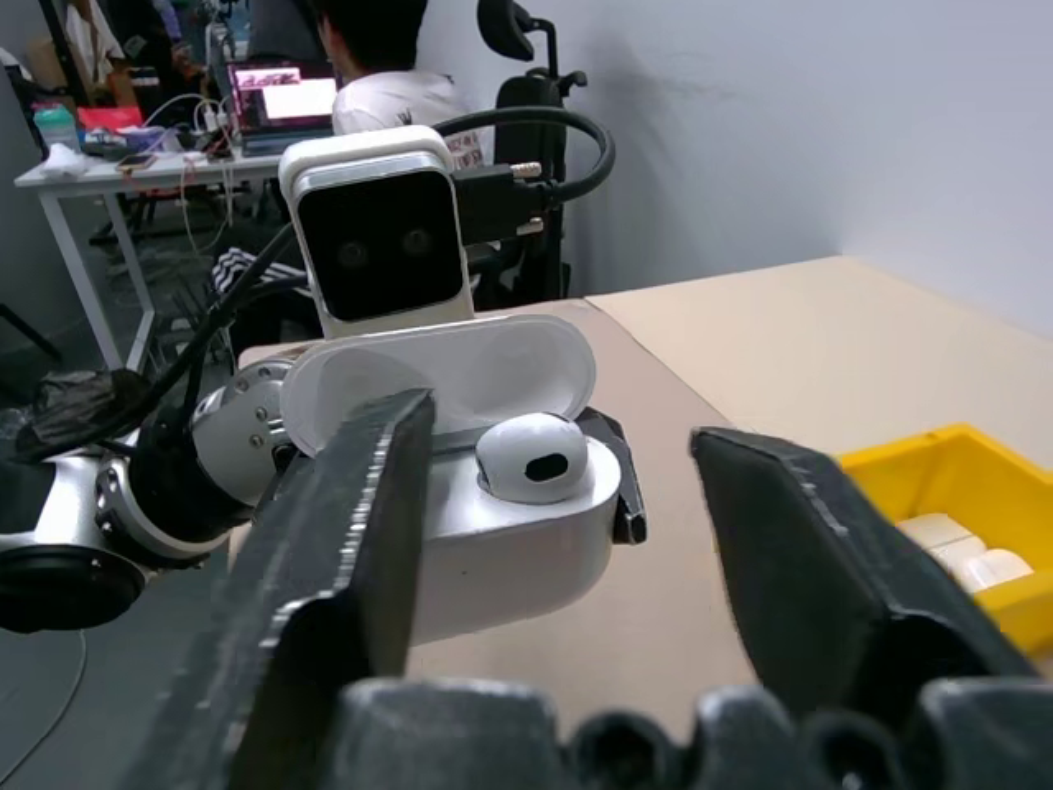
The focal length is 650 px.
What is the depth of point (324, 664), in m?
0.068
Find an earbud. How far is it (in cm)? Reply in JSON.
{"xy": [532, 456], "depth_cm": 11.2}
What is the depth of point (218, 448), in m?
0.267
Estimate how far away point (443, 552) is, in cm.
11.0
